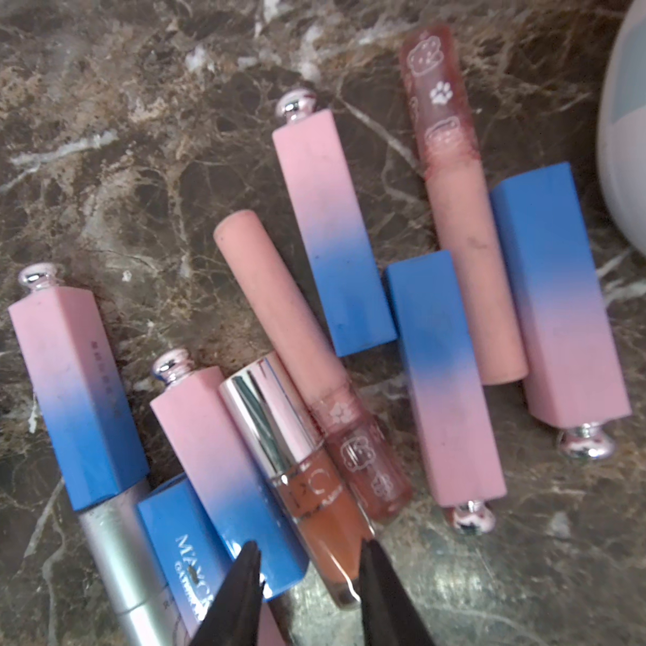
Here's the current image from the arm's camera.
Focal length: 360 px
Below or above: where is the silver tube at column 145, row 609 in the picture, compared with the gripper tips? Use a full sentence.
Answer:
The silver tube at column 145, row 609 appears below the gripper tips in the picture.
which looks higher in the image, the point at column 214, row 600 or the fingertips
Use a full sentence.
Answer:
In the image, the fingertips appear higher than the point at column 214, row 600.
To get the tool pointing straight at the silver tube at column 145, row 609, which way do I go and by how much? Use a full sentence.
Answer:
Lining up the fingers on the silver tube at column 145, row 609 means moving them 5cm to the left and 4cm down.
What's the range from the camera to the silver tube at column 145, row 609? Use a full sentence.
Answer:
The silver tube at column 145, row 609 lies at roughly 12cm from the camera.
